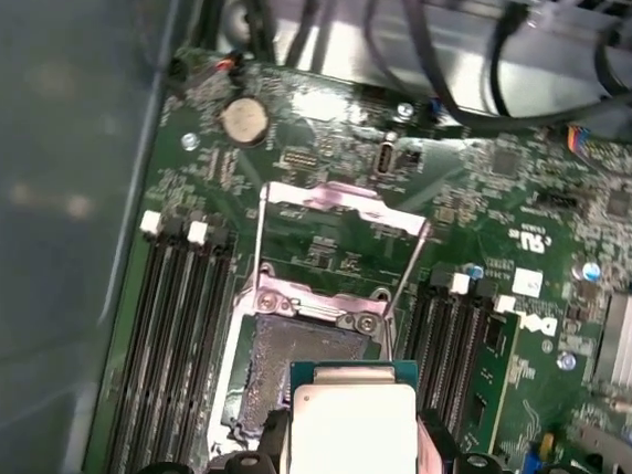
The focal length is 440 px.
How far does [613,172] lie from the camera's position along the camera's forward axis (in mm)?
204

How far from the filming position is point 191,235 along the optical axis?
0.611ft

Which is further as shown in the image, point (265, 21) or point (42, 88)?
point (265, 21)

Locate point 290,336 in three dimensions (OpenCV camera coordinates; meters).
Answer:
(-0.012, 0.045, 0.200)

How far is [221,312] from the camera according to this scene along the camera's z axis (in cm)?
20.3

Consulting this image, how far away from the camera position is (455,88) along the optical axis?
219mm

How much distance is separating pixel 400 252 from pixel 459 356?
0.055 meters

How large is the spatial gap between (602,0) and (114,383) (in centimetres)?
29.0

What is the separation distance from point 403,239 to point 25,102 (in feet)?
0.495

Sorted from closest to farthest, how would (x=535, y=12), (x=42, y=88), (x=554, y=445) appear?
(x=42, y=88) → (x=554, y=445) → (x=535, y=12)

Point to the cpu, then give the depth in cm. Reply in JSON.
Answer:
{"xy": [351, 433], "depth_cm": 14.6}

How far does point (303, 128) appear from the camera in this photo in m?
0.206

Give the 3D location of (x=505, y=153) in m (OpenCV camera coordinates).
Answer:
(0.090, -0.040, 0.205)

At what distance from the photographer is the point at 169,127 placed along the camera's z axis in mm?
206

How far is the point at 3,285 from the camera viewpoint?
0.129 m

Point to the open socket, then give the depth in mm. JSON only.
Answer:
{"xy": [266, 362], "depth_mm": 200}

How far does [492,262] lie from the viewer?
0.668ft

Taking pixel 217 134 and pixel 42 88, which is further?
pixel 217 134

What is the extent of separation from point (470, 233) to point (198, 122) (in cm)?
13.7
